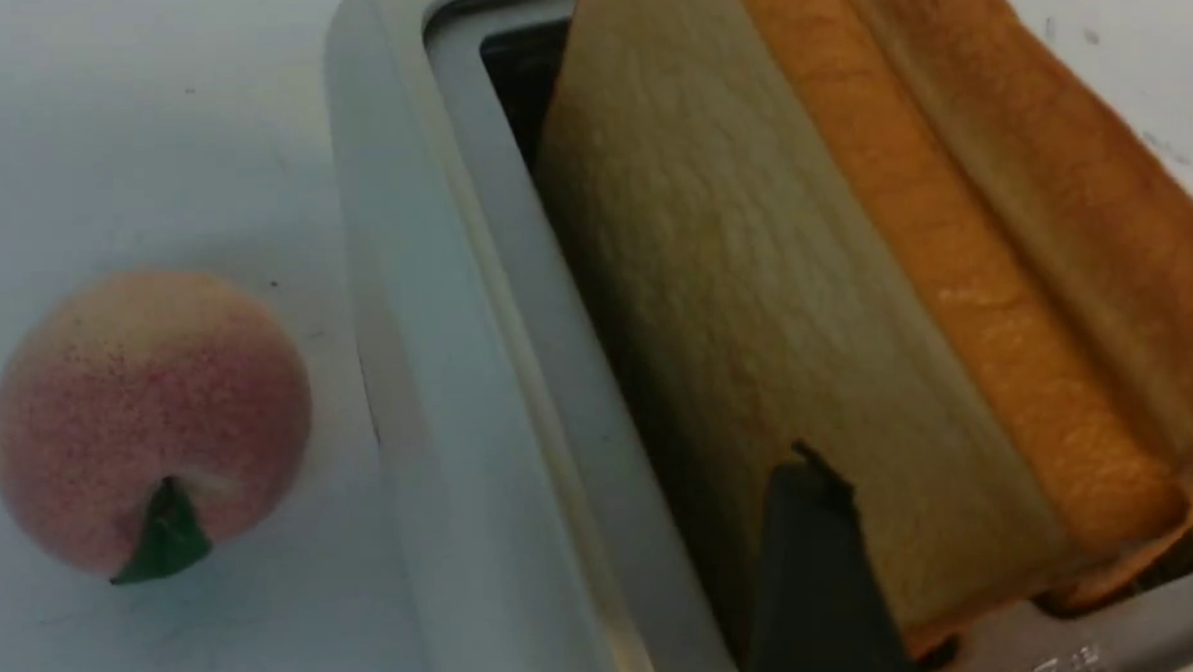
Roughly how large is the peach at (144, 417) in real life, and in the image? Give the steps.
Real size ≈ 7.2 cm
Edges: (70, 297), (222, 542)
Size in pixels = √((222 − 70)² + (542 − 297)²) = 288 px
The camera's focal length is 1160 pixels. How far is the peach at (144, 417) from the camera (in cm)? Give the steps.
Depth = focal length × real size ÷ size in pixels = 1160 × 7.2 ÷ 288 = 29.0 cm
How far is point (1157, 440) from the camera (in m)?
0.115
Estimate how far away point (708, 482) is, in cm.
16.8
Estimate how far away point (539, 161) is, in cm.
20.8
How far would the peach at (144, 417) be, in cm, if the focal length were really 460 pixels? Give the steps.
Depth = focal length × real size ÷ size in pixels = 460 × 7.2 ÷ 288 = 11.5 cm
